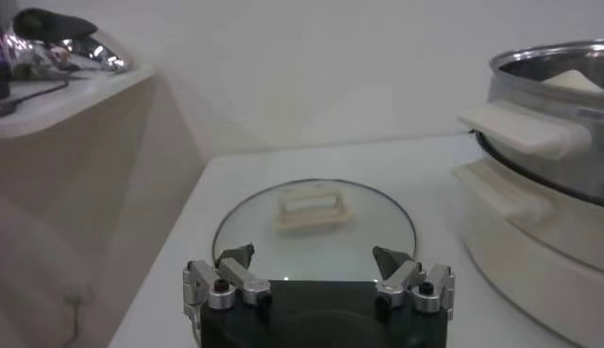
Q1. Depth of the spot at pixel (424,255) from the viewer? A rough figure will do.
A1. About 392 millimetres.

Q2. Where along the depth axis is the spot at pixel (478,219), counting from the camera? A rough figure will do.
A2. About 346 millimetres.

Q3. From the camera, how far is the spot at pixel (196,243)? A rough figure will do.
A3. 448 millimetres or so.

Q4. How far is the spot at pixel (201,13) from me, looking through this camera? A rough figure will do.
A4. I'd say 570 millimetres.

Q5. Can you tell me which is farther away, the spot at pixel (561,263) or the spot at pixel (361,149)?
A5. That's the spot at pixel (361,149).

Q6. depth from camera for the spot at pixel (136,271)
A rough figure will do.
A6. Roughly 881 millimetres from the viewpoint.

